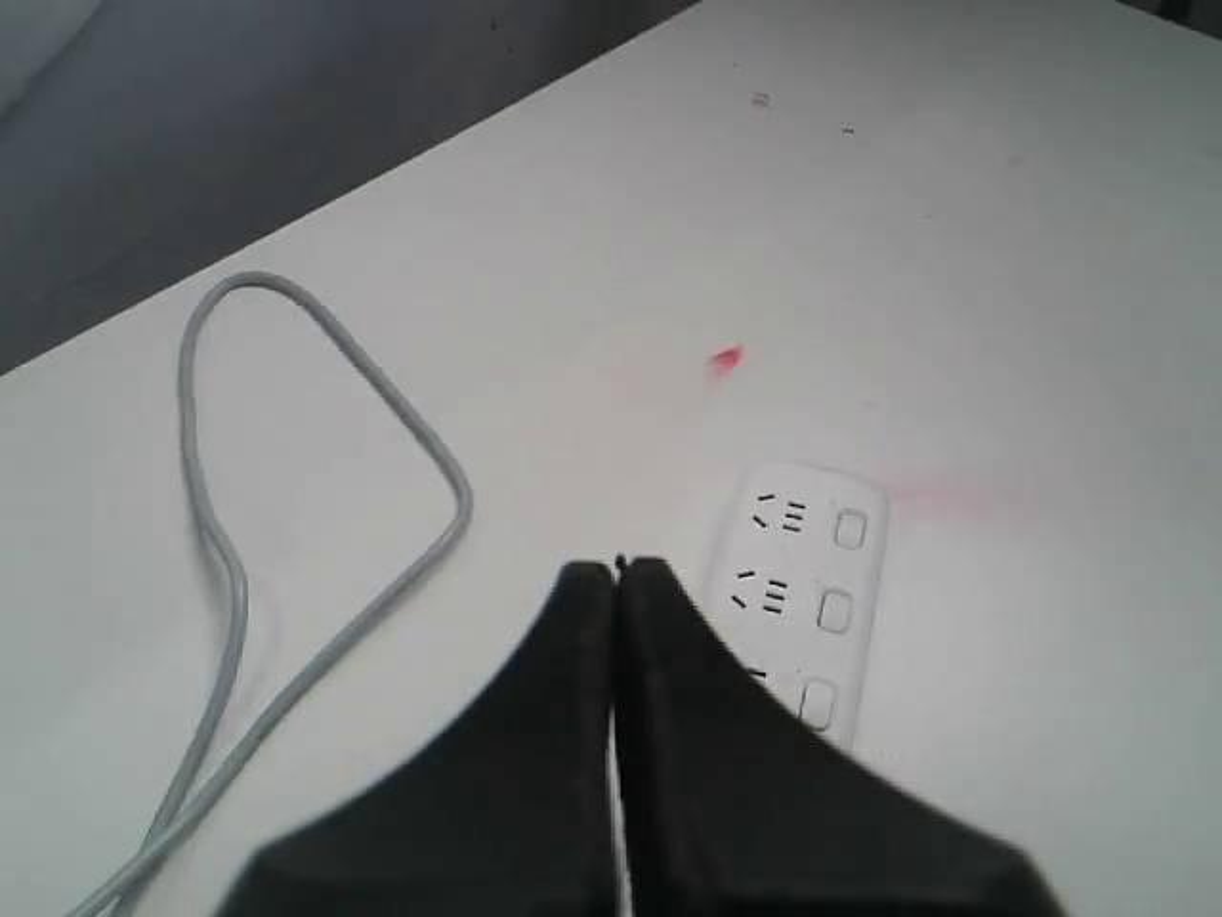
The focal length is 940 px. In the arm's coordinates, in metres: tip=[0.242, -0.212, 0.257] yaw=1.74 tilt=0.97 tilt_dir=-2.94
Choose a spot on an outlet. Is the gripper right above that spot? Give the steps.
Outlet: pixel (791, 587)
Going straight down, the gripper lands: below the image
Error right in the image ~ 0.068 m
Error up in the image ~ 0.131 m
Image right, in the arm's axes = (cos(yaw), sin(yaw)) = (cos(1.74), sin(1.74)) = (-0.168, 0.986)
Image up, in the arm's axes = (-sin(yaw), cos(yaw)) = (-0.986, -0.168)
Move = error right * image right + error up * image up = 0.068 * (-0.168, 0.986) + 0.131 * (-0.986, -0.168) = (-0.141, 0.045) m
Target = tip + move = (0.242, -0.212) + (-0.141, 0.045) = (0.101, -0.167) m
Distance to move = sqrt((-0.141)**2 + 0.045**2) = 0.148 m
Lined up (within 0.02 m)? 0.148 >= 0.02, so no
